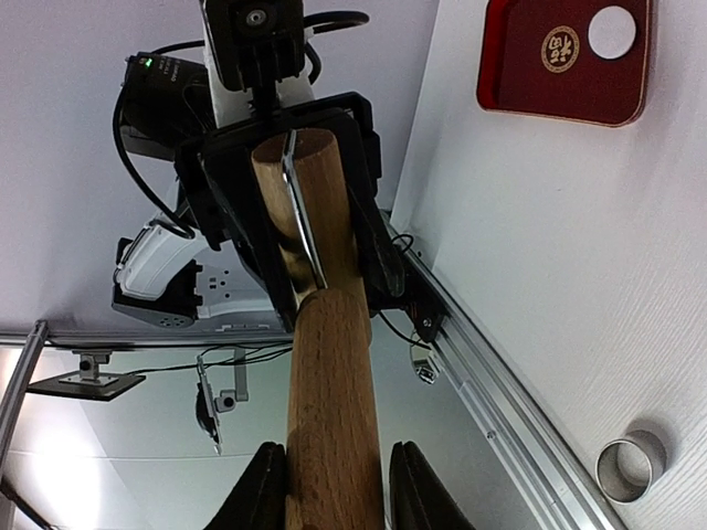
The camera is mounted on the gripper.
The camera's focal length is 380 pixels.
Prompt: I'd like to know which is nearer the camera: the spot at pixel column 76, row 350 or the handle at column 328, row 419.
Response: The handle at column 328, row 419

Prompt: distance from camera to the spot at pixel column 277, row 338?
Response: 82.9 cm

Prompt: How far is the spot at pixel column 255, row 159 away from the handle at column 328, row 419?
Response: 8.3 cm

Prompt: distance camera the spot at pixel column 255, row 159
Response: 12.0 cm

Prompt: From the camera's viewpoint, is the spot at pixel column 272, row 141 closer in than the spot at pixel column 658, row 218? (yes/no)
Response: Yes

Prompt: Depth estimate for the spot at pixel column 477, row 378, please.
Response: 46.6 cm

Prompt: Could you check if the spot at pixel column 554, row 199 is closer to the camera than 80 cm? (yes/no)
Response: Yes

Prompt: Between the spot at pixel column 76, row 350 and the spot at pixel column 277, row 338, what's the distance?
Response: 46.1 cm

